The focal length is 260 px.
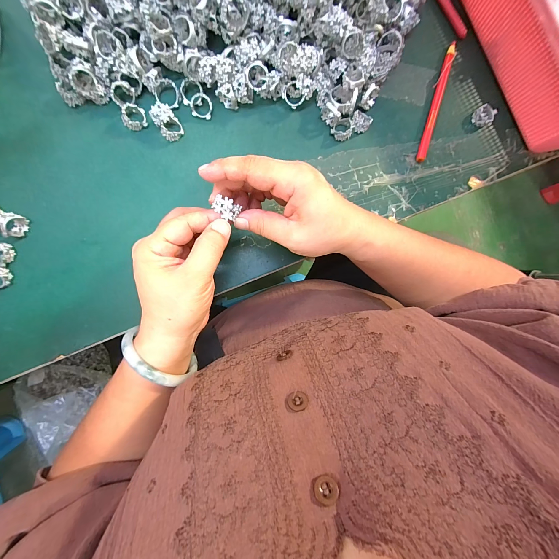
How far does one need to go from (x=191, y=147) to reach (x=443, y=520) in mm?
339

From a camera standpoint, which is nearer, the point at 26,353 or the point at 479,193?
the point at 26,353

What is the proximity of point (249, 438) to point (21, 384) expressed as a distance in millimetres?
1011

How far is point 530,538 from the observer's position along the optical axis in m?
0.106

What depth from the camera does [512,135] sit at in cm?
30.8

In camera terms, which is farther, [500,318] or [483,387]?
[500,318]

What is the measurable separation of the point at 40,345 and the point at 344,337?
0.294 metres

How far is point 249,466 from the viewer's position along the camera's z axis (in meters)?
0.141

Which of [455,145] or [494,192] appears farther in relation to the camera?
[494,192]

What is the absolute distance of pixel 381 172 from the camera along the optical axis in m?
0.296

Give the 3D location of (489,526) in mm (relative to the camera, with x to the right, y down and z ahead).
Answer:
(89, 105, 111)

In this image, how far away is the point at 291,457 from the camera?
14.3 centimetres

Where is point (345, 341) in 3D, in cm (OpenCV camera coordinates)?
(4.8, 4.5, 19.2)

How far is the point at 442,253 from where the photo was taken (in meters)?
0.243

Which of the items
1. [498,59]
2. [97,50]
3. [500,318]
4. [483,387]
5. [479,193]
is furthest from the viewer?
[479,193]

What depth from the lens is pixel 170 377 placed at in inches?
8.25

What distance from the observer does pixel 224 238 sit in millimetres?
202

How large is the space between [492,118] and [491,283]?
0.653 ft

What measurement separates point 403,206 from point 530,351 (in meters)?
0.186

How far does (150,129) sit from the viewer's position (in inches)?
10.75

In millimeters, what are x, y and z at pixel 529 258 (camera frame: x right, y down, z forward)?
(1139, -97, 1190)

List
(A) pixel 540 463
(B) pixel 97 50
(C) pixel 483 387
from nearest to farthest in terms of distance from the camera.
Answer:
1. (A) pixel 540 463
2. (C) pixel 483 387
3. (B) pixel 97 50

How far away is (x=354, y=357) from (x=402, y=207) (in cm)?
20.1
